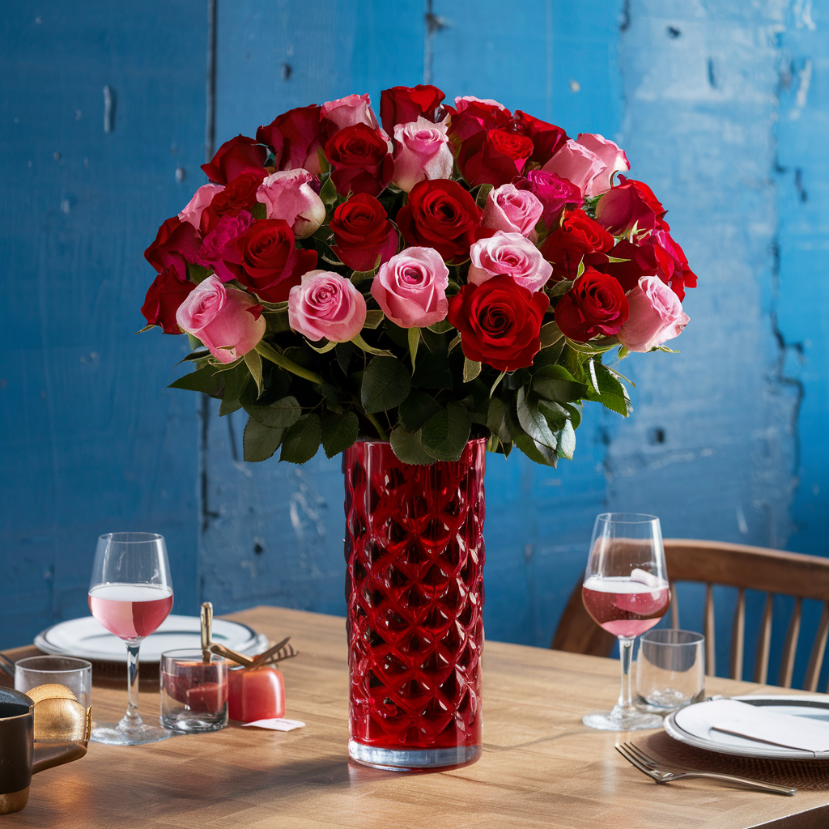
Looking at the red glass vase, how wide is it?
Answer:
0.1 m
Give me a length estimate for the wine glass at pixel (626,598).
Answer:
0.2 m
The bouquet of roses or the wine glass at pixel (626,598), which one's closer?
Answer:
The bouquet of roses
